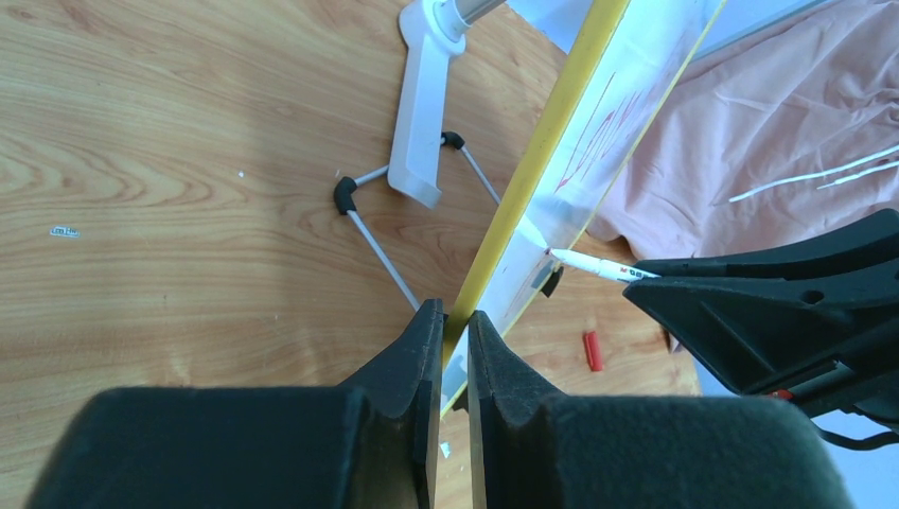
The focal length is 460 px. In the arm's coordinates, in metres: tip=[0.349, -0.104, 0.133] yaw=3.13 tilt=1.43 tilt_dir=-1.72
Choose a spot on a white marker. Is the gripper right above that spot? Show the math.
White marker: at (606, 269)
Where the gripper would land: (273, 376)
Offset right in the image ≈ 0.112 m
Offset up in the image ≈ 0.059 m
Image right, in the arm's axes = (cos(yaw), sin(yaw)) = (cos(3.13), sin(3.13)) = (-1.000, 0.012)
Image up, in the arm's axes = (-sin(yaw), cos(yaw)) = (-0.012, -1.000)
Move = offset right · image right + offset up · image up = 0.112 · (-1.000, 0.012) + 0.059 · (-0.012, -1.000) = (-0.113, -0.058) m
Goal = tip + move = (0.349, -0.104) + (-0.113, -0.058) = (0.236, -0.162) m
Distance to move = √((-0.113)² + (-0.058)²) = 0.127 m
Lined up (within 0.02 m)? 0.127 ≥ 0.02, so no
